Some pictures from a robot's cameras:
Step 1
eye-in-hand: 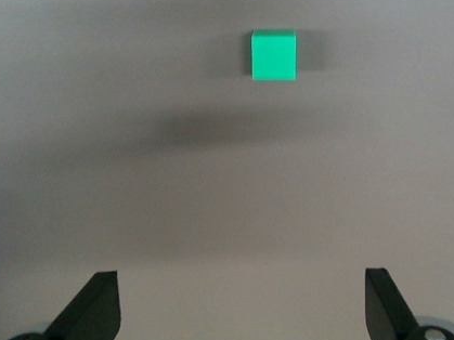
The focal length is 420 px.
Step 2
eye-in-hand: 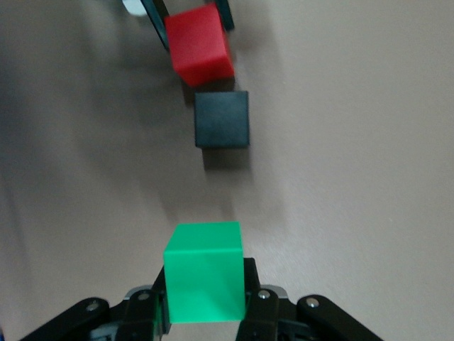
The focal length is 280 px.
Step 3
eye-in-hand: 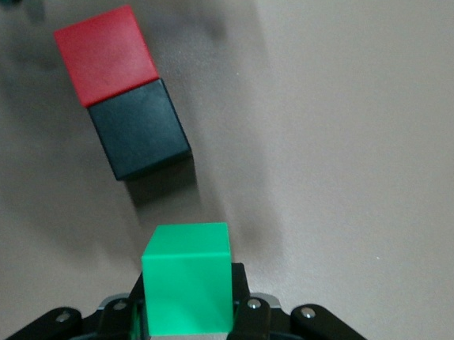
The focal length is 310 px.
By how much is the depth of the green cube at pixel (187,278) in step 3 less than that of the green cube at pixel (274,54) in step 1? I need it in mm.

223 millimetres

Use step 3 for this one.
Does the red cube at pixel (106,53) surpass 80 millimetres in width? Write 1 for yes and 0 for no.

0

